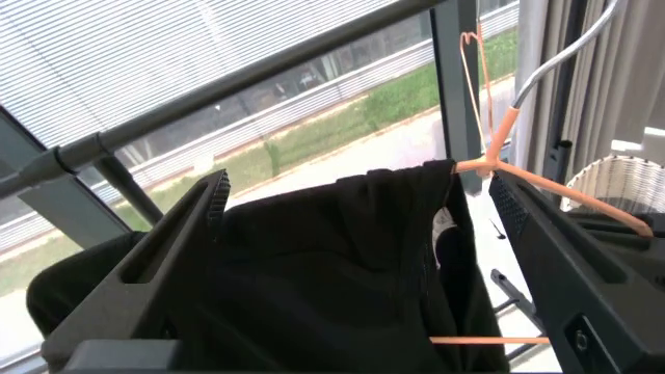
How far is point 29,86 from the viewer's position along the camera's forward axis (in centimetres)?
103.4

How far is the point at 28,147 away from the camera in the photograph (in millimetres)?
1084

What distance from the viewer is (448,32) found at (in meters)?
1.239

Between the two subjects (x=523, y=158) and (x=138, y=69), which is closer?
(x=138, y=69)

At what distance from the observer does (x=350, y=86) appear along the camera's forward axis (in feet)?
4.276

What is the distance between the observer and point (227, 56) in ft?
3.696

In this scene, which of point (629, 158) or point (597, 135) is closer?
point (629, 158)

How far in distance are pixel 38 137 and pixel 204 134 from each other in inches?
20.28

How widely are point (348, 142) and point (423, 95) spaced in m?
0.372

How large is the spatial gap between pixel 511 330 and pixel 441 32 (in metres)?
1.089

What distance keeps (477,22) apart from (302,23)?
23.54 inches

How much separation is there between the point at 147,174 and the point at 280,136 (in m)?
0.515

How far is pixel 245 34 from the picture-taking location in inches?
43.75

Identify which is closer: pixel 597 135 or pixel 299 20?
pixel 299 20

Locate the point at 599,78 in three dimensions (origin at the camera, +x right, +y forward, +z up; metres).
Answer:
(0.992, 1.233, 0.398)

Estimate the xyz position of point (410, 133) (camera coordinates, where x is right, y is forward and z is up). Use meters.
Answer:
(0.367, 1.513, 0.239)

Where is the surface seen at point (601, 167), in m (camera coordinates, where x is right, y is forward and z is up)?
(0.813, 1.002, 0.057)

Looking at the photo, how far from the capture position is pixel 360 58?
4.116 feet

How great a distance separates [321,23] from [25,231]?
1300mm

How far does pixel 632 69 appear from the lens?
4.271 ft

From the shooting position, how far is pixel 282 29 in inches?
44.57
